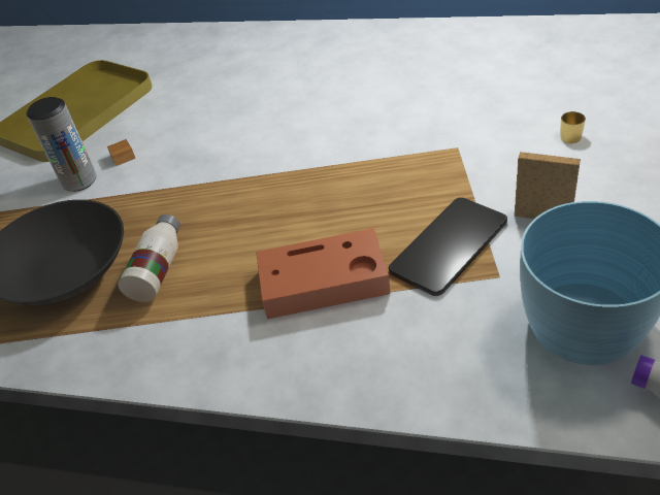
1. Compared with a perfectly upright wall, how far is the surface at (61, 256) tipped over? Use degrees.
Around 90°
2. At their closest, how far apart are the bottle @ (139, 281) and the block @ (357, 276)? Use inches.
Around 4.4 inches
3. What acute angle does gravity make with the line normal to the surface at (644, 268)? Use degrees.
Around 82°
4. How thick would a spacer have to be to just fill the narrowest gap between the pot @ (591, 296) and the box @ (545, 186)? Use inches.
Around 3.2 inches
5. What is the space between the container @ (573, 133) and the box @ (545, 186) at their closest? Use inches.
Around 5.9 inches
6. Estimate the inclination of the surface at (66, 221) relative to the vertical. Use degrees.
Around 44°
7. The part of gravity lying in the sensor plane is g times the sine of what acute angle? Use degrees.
Around 46°
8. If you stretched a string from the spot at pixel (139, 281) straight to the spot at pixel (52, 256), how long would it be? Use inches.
Around 7.1 inches
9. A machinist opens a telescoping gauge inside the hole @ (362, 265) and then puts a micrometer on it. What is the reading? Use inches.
Around 1.3 inches
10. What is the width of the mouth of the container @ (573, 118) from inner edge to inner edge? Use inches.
Around 1.1 inches
